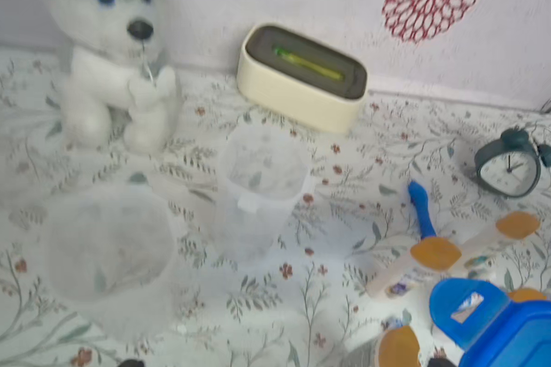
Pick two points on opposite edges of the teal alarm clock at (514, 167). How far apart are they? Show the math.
Actual size ≈ 10.8 cm
Edges: (514, 197), (516, 128)
Size in pixels = √((516 - 514)² + (197 - 128)²) = 69 px
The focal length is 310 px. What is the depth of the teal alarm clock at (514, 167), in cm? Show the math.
Depth = focal length × actual size / size in pixels = 310 × 10.8 / 69 = 48.5 cm
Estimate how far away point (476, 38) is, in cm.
58.0
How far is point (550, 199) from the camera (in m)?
0.550
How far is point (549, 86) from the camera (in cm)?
71.6
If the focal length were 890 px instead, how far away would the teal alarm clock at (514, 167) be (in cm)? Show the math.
Depth = focal length × actual size / size in pixels = 890 × 10.8 / 69 = 139.3 cm
